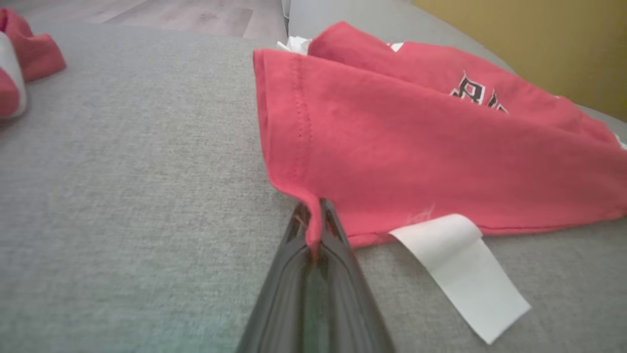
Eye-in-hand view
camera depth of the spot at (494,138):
4.7 inches
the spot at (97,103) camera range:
5.4 inches
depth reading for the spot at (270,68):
4.0 inches
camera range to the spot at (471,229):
3.9 inches
